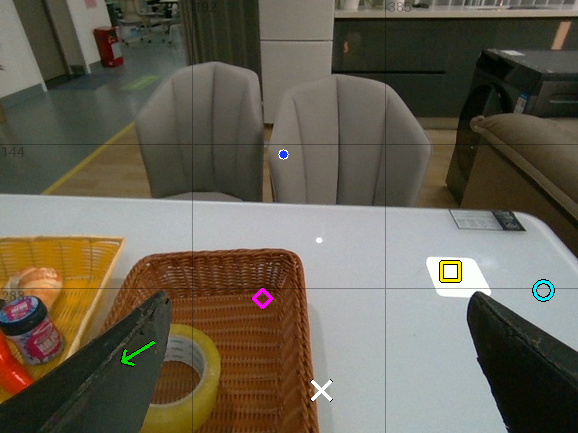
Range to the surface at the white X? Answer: 42.9 cm
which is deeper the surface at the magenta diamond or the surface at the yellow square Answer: The surface at the yellow square
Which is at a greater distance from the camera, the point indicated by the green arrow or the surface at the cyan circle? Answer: The surface at the cyan circle
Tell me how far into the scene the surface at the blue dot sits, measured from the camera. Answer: 97.6 cm
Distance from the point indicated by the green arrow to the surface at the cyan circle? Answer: 70.5 cm
